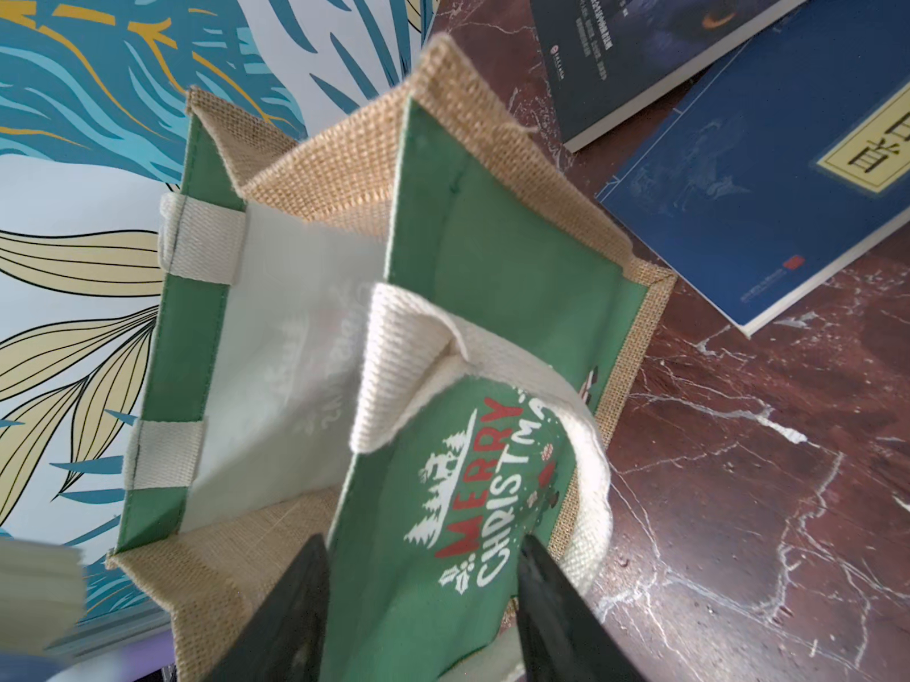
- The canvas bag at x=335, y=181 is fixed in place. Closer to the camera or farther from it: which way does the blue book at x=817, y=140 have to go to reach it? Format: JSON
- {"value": "closer"}
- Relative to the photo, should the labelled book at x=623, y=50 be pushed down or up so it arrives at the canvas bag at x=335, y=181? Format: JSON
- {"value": "down"}
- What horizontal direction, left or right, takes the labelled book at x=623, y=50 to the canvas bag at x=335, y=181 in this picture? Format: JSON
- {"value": "left"}
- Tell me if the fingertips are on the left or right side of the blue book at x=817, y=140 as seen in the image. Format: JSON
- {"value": "left"}
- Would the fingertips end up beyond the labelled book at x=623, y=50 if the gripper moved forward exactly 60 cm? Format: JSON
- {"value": true}
